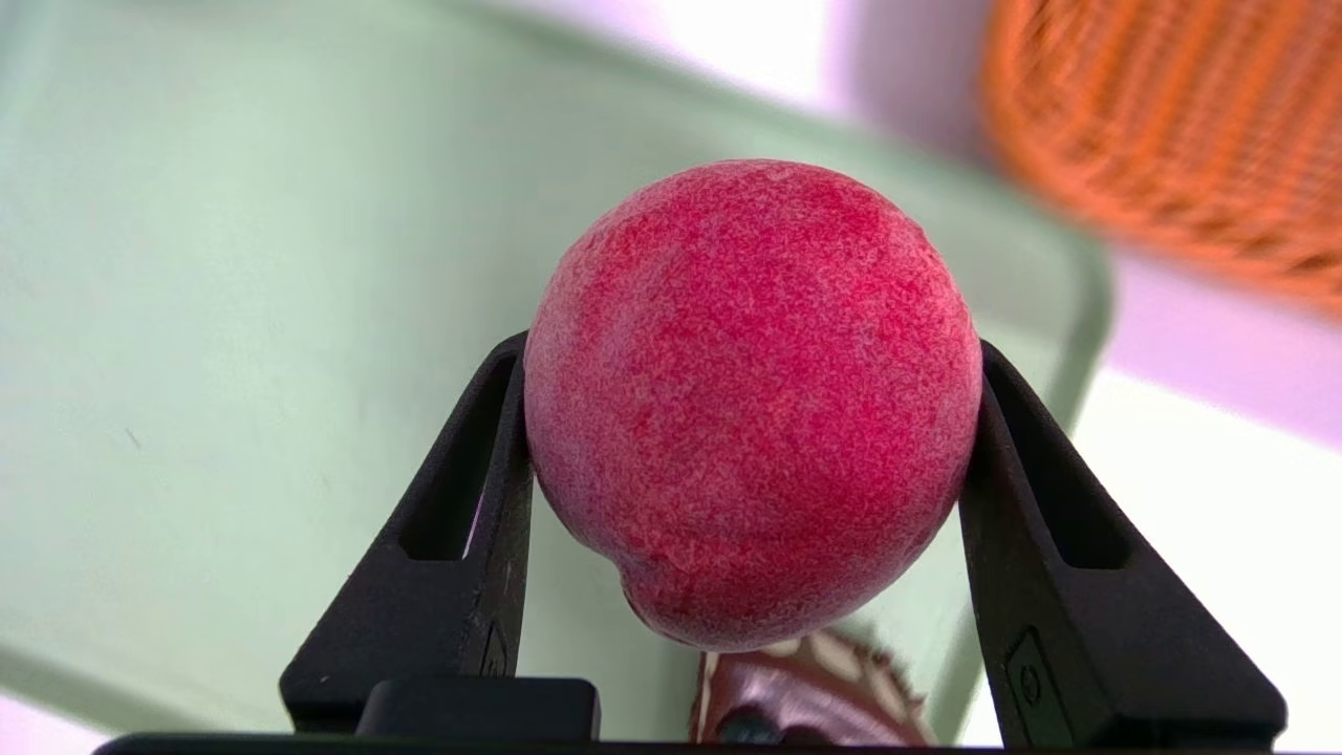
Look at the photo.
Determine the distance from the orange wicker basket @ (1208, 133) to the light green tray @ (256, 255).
My estimate is 0.319 m.
